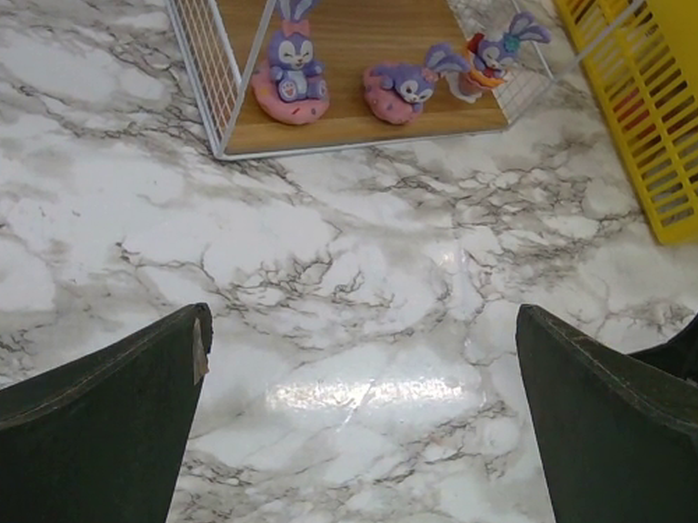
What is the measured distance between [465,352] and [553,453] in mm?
321

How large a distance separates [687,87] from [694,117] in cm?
3.2

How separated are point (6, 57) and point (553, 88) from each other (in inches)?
20.81

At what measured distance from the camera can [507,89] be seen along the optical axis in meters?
0.58

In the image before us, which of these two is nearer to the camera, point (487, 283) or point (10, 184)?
point (10, 184)

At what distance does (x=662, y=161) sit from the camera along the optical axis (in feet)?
1.83

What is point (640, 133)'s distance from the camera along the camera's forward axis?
1.905ft

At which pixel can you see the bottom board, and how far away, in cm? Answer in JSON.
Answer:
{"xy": [369, 48], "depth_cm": 49.6}

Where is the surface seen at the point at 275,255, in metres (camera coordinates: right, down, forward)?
(-0.053, -0.004, 0.401)

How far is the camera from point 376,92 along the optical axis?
1.479 feet

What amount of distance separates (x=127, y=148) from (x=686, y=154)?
1.707 ft

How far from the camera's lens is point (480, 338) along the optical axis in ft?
1.45

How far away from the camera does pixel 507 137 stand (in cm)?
54.9

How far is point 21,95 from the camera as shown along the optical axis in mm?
376

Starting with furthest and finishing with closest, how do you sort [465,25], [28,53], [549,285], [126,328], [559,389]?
[465,25]
[549,285]
[28,53]
[126,328]
[559,389]

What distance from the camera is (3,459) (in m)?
0.08

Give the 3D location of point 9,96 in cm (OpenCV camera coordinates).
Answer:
(-22.6, -11.0, 37.3)

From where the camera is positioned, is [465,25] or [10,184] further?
[465,25]
